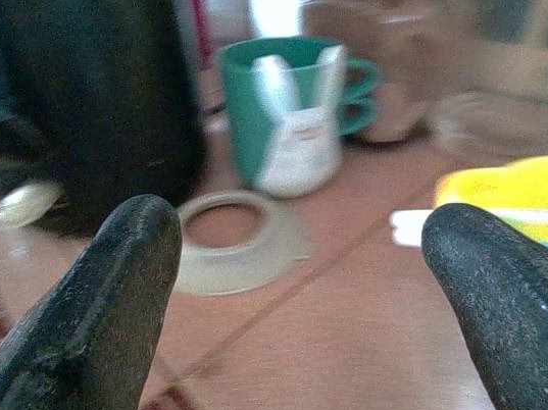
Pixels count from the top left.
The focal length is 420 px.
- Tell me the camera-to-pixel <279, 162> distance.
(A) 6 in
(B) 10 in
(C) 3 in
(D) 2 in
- B
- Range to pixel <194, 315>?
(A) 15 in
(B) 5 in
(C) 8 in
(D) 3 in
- C
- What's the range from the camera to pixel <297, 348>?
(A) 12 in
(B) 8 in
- B
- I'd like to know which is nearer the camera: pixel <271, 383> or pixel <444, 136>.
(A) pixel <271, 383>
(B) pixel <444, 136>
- A
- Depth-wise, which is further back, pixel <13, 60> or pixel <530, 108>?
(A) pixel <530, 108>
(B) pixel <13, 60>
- A
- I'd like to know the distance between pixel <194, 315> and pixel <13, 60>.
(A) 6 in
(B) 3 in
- A
